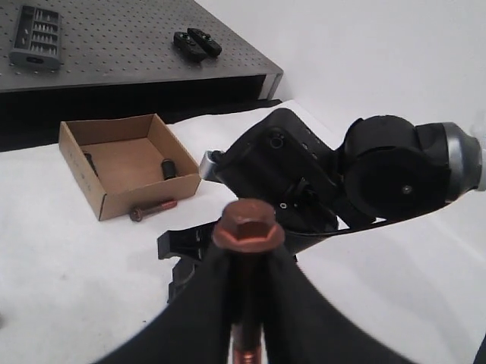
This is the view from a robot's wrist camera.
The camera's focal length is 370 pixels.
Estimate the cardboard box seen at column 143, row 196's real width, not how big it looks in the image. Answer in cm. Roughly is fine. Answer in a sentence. The cardboard box seen at column 143, row 196 is approximately 16 centimeters in width.
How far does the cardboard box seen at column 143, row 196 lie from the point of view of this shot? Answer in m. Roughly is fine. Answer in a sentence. The distance between the lens and the cardboard box seen at column 143, row 196 is 0.50 meters.
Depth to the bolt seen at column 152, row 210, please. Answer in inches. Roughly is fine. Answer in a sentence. Relative to the camera, the bolt seen at column 152, row 210 sits at a depth of 20 inches.
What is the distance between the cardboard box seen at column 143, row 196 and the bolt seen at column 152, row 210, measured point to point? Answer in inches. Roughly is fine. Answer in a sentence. The 3D distance between the cardboard box seen at column 143, row 196 and the bolt seen at column 152, row 210 comes to 1 inch.
